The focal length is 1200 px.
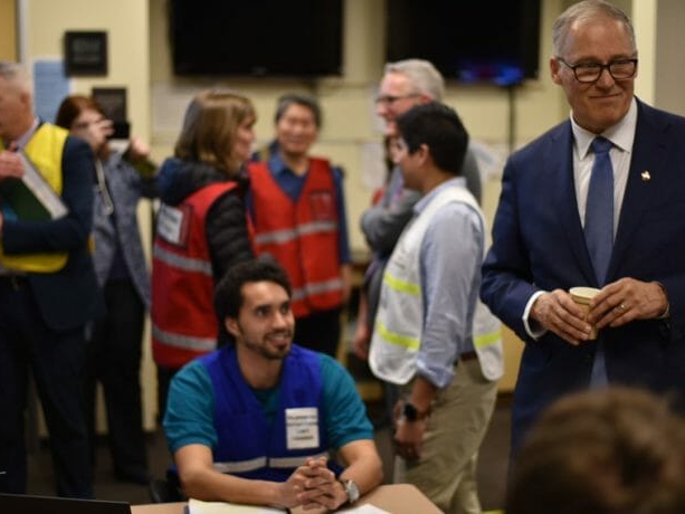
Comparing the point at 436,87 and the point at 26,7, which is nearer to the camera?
the point at 436,87

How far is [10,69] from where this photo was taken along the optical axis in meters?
4.13

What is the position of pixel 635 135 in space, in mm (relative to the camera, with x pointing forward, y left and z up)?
(2305, -563, 233)

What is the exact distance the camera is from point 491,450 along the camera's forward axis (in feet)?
18.3

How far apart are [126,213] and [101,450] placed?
1348 mm

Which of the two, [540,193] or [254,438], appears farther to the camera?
[254,438]

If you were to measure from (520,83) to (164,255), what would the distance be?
3.24m

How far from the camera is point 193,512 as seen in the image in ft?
8.29

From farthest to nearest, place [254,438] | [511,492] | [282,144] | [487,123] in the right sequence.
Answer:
[487,123] > [282,144] > [254,438] > [511,492]

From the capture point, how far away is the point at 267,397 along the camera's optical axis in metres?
3.13

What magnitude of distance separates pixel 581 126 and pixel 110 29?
359 centimetres

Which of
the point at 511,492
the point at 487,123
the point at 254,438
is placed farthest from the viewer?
the point at 487,123

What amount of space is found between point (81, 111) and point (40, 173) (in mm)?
852

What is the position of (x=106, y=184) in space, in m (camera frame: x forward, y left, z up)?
(4.97, 0.97, 0.30)

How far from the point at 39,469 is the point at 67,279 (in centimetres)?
160

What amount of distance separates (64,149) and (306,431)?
1.59 meters

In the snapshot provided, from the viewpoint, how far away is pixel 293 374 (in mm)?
3132

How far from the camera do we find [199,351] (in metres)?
4.08

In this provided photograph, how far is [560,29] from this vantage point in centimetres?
233

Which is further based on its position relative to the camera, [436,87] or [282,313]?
[436,87]

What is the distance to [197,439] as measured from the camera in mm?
2996

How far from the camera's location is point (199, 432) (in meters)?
3.01

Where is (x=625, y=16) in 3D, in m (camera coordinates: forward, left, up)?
(2.31, -0.54, 0.46)
